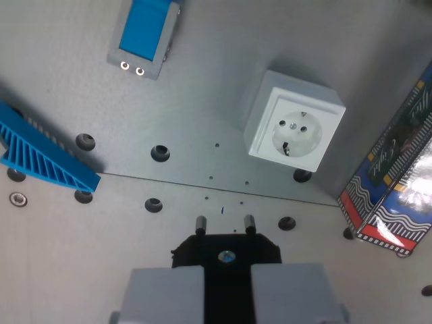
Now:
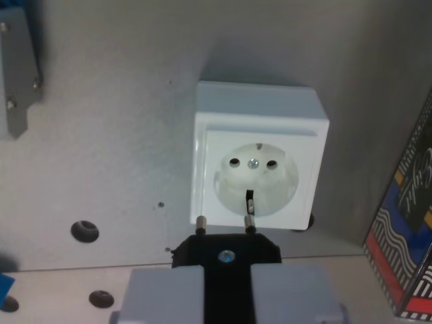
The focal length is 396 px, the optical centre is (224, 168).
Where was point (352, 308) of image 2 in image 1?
[319, 243]
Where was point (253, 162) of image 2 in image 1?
[293, 125]
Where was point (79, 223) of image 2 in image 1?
[158, 146]
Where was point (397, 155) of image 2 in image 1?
[373, 142]
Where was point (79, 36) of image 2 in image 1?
[204, 25]
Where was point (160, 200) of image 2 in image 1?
[217, 142]
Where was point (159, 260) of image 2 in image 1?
[204, 184]
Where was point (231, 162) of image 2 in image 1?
[280, 122]
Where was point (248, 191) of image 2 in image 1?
[284, 143]
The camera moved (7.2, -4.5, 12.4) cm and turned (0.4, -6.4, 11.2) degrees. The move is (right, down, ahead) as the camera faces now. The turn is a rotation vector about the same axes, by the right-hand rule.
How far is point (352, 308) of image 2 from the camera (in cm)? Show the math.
In image 1: (319, 243)
Lens distortion: small
With the camera's turn undone = (319, 243) rotated by (-0.4, 6.4, -11.2) degrees = (381, 224)
Parallax in y = 224 - 308 = -84 px
Pixels from centre = 224 - 168 = 56 px
Depth = (focal length * move down - pixels from centre * move ahead) / parallax = (396 * (-4.5) - 56 * 12.4) / (-84) = (-1782 - 694.4) / (-84) = -2476.4 / (-84) = 29.5 cm
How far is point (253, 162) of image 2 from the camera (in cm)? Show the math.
In image 1: (293, 125)
Lens distortion: small
With the camera's turn undone = (293, 125) rotated by (-0.4, 6.4, -11.2) degrees = (330, 109)
Parallax in x = 330 - 253 = 77 px
Pixels from centre = 330 - 224 = 106 px
Depth = (focal length * move right - pixels from centre * move ahead) / parallax = (396 * 7.2 - 106 * 12.4) / 77 = (2851.2 - 1314.4) / 77 = 1536.8 / 77 = 20.0 cm
